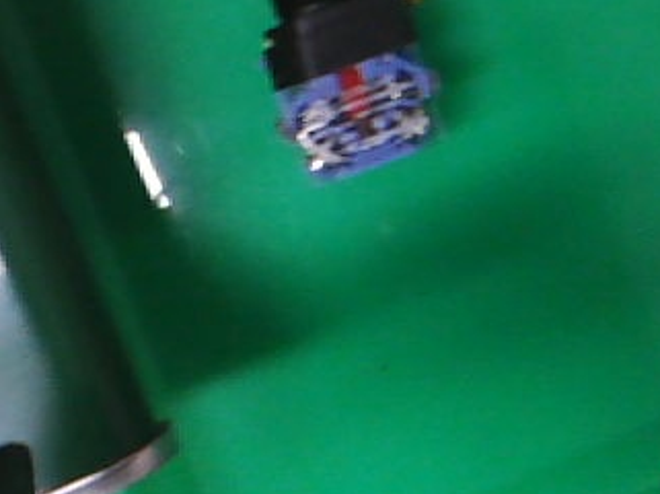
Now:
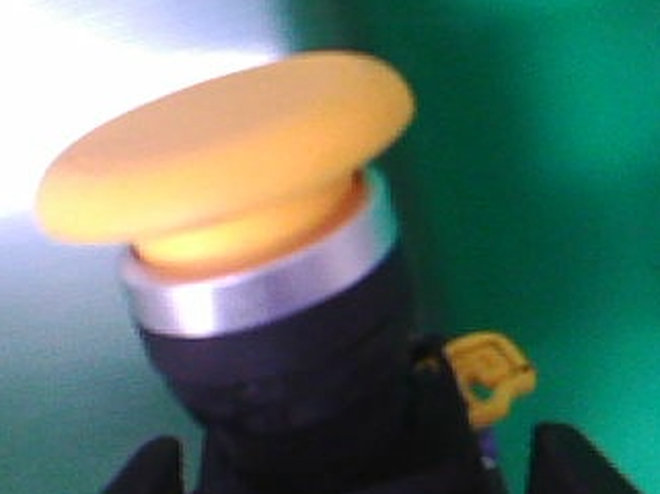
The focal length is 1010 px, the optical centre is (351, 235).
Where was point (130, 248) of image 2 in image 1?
moved
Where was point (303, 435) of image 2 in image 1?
moved
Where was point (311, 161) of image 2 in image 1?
moved
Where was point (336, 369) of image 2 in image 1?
moved
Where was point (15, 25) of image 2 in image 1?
out of view
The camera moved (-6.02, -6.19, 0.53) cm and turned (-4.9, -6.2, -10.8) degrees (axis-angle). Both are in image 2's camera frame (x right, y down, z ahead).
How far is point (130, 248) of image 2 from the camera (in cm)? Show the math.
Match in image 1: it moved, so can't triangulate
Depth ≈ 10.0 cm
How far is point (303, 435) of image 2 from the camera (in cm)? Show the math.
Match in image 1: it moved, so can't triangulate
Depth ≈ 9.8 cm
